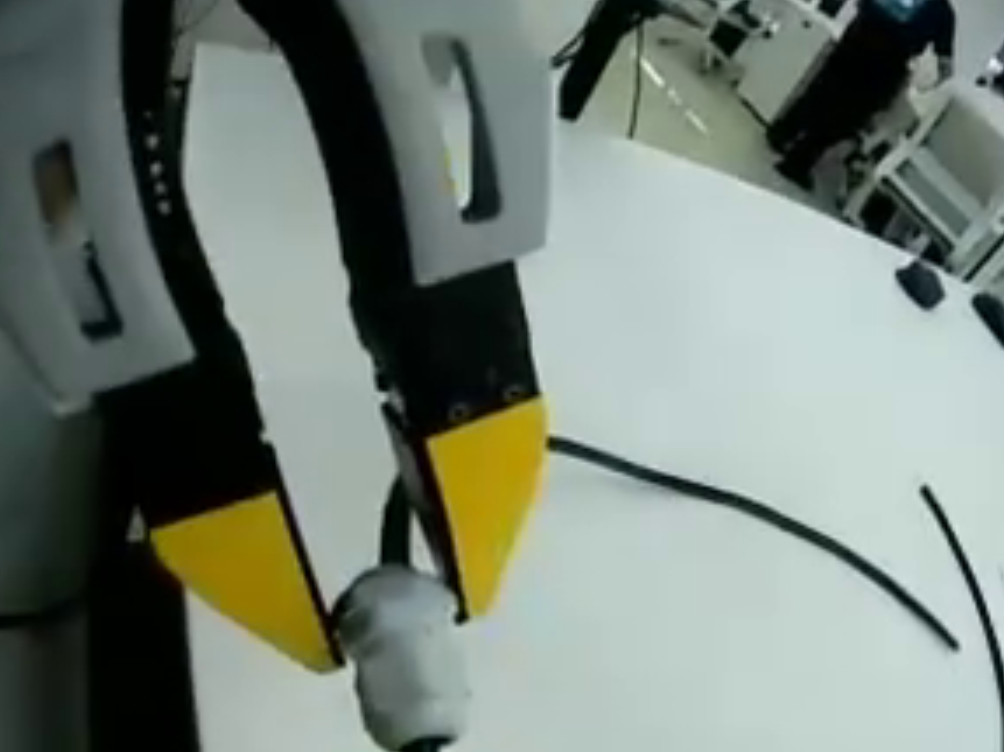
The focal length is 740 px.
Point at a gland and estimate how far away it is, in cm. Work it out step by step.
Pixel: (400, 631)
Endpoints: (381, 564), (422, 741)
Span in pixels = √((422 - 381)² + (741 - 564)²) = 182 px
Physical span ≈ 3.1 cm
Depth = focal length · physical span / span in pixels = 740 · 3.1 / 182 = 12.6 cm
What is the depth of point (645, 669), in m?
0.28
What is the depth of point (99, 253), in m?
0.08
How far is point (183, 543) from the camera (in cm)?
10.5
